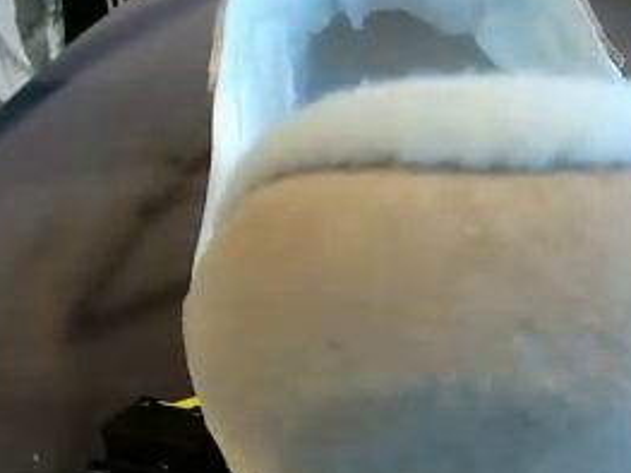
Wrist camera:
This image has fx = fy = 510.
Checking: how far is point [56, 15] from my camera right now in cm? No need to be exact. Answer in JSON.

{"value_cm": 213}

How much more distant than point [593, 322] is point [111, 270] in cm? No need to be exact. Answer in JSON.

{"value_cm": 17}

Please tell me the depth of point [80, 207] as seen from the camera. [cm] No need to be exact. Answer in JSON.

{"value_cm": 25}

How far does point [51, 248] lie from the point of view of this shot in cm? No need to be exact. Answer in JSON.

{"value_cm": 23}

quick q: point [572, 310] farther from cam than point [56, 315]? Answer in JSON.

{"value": false}

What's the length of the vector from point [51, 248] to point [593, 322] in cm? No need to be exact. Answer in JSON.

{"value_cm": 25}

